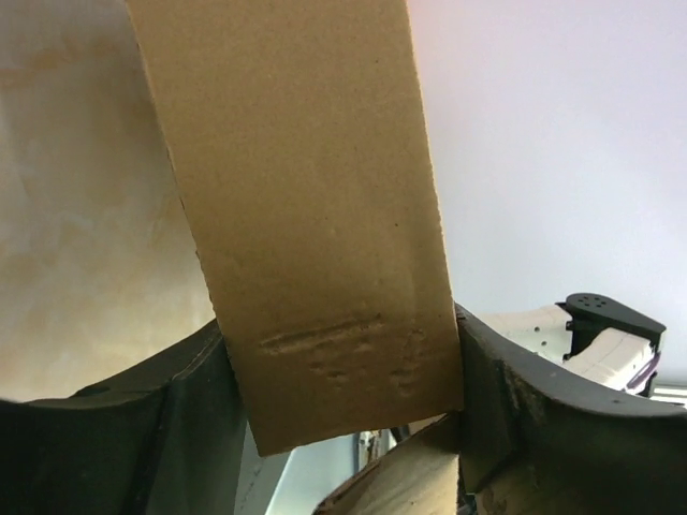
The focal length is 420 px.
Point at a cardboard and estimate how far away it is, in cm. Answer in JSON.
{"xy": [287, 99], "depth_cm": 9.4}
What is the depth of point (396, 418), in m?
0.112
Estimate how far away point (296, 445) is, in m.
0.111
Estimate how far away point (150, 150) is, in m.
0.237
